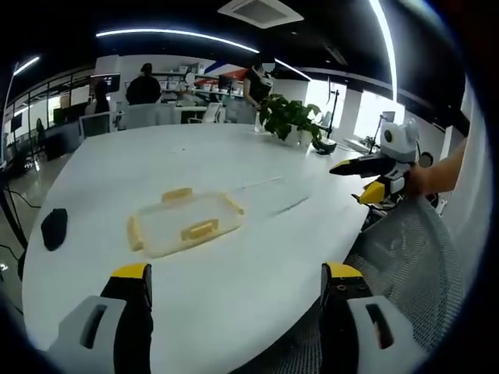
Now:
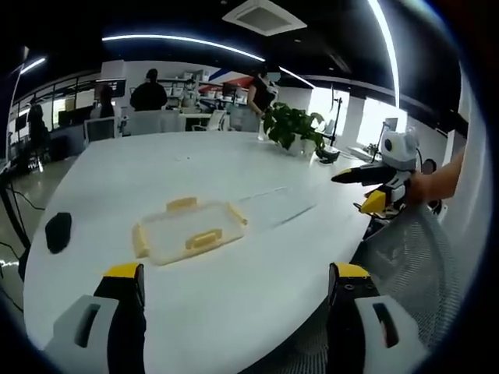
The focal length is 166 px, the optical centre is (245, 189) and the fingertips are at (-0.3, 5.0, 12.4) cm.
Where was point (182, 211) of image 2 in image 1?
[178, 202]
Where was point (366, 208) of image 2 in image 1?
[365, 199]
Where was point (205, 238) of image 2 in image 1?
[201, 229]
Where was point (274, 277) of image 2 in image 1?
[271, 269]
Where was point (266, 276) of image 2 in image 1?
[263, 267]
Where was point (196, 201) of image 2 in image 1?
[191, 192]
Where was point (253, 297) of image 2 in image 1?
[251, 289]
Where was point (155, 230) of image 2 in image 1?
[150, 222]
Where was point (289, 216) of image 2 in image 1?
[286, 206]
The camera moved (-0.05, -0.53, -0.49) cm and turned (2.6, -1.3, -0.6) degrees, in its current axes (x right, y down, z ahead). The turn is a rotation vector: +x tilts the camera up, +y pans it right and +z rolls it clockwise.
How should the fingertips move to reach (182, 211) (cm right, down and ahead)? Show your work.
Same point in image 1: (178, 202)
Lens distortion: small
Without the rotation = (178, 202) rotated by (-2.6, 1.3, 0.6) degrees = (182, 209)
Shift in y = 209 - 211 = -2 px, too small to triangulate
Depth ≈ 30.5 cm
Right of the camera ≈ -12.1 cm
Down from the camera ≈ 4.4 cm
Offset = (right, down, depth) - fingertips = (-12.1, 4.4, 30.5) - (-0.3, 5.0, 12.4) = (-11.8, -0.6, 18.1) cm
Between the fingers? no
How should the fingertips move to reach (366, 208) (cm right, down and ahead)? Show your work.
Same point in image 1: (365, 199)
Lens distortion: too large to triangulate
Depth ≈ 19.6 cm
Right of the camera ≈ 18.1 cm
Down from the camera ≈ 2.9 cm
Offset = (right, down, depth) - fingertips = (18.1, 2.9, 19.6) - (-0.3, 5.0, 12.4) = (18.4, -2.1, 7.2) cm
Between the fingers? no
